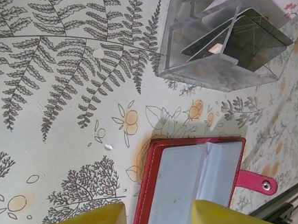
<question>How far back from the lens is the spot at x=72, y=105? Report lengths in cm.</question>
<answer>14.6</answer>
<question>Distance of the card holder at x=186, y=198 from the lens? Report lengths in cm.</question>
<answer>23.3</answer>
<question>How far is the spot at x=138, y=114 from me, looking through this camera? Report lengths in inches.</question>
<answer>7.2</answer>
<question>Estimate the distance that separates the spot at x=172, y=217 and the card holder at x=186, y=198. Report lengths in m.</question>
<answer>0.020</answer>
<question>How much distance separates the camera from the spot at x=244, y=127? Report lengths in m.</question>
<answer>0.305</answer>
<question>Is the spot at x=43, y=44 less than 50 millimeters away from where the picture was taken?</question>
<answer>no</answer>
